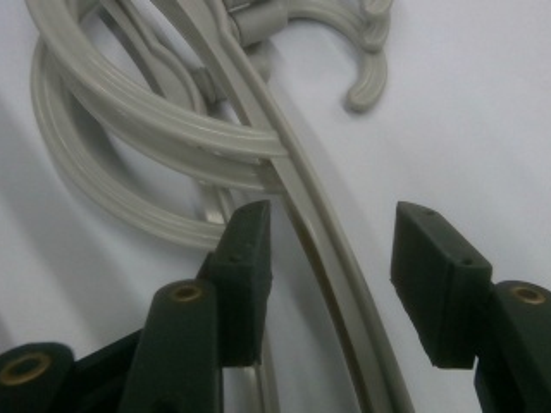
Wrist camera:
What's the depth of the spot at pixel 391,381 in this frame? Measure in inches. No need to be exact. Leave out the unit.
4
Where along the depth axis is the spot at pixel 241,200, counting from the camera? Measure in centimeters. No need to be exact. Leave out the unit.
11
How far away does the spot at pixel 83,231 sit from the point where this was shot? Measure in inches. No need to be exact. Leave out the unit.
5
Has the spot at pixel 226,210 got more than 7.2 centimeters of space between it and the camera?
Yes.
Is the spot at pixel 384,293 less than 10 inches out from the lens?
Yes.
